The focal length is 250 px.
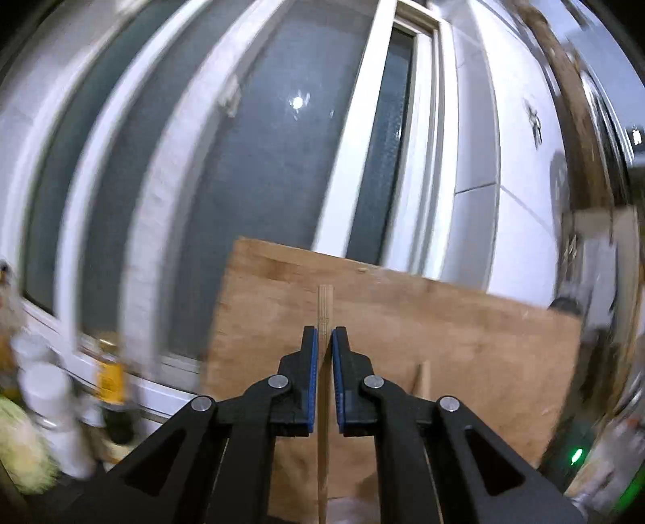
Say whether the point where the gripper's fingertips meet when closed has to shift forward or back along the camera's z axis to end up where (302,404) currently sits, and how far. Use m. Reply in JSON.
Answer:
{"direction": "back", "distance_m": 0.064}

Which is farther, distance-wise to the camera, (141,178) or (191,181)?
(191,181)

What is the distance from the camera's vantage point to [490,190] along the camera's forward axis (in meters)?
0.28

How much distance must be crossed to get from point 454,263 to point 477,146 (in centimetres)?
20.1

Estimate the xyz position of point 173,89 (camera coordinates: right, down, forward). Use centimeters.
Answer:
(-22.2, -27.1, 24.9)

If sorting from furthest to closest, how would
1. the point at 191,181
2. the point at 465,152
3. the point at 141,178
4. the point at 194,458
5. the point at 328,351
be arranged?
the point at 465,152 → the point at 191,181 → the point at 141,178 → the point at 328,351 → the point at 194,458

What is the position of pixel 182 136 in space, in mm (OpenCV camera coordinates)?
(-188, -180, 263)

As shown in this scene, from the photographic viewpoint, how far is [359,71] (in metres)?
0.30

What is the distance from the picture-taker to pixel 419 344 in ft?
0.79

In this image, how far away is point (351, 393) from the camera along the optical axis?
74 mm

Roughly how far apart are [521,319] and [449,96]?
42.2 centimetres

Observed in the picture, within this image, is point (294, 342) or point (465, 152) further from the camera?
point (465, 152)

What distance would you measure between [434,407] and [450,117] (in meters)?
0.48

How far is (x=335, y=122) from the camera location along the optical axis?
0.32m

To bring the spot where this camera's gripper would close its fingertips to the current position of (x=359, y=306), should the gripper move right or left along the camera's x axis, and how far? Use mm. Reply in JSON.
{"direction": "right", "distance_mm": 41}

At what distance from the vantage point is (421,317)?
9.71 inches

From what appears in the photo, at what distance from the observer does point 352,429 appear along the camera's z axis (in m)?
0.06

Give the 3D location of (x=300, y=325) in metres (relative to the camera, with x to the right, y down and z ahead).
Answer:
(-0.022, 0.060, 0.261)

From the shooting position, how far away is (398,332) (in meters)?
0.25

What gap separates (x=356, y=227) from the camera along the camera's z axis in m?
0.41

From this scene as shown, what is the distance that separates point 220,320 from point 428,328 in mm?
235

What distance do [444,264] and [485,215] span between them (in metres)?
0.10

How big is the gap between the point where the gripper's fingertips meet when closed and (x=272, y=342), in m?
0.15

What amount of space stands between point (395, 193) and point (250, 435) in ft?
1.41

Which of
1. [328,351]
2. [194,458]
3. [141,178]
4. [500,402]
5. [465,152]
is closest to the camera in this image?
[194,458]

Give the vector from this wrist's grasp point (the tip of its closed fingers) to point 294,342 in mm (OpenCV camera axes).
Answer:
(-29, 45, 129)
